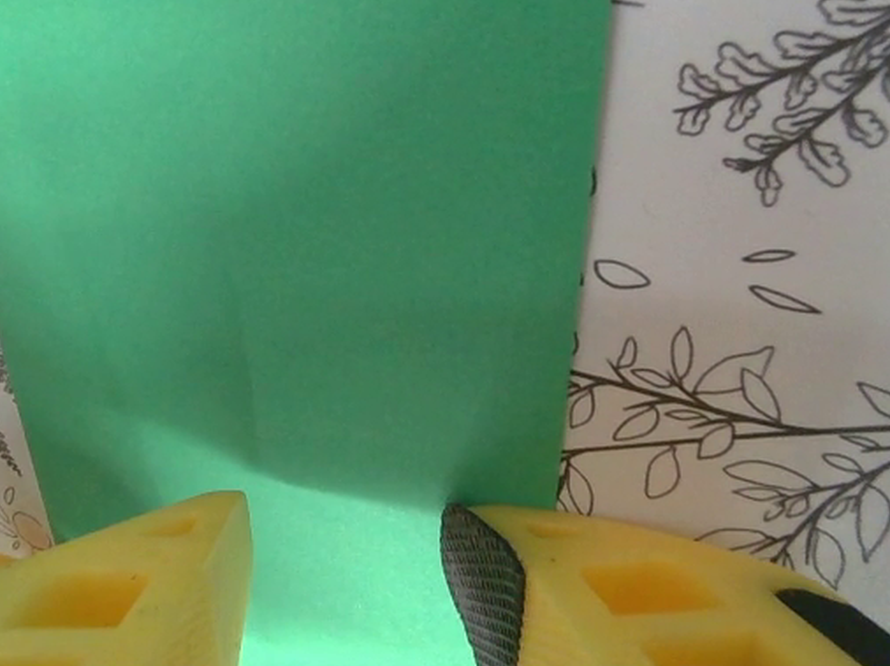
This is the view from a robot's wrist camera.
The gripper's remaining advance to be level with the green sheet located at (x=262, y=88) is 0.3 in.
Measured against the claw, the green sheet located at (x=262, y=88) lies left.
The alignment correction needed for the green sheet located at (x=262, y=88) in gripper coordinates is 0.5 in left and 2.2 in up.
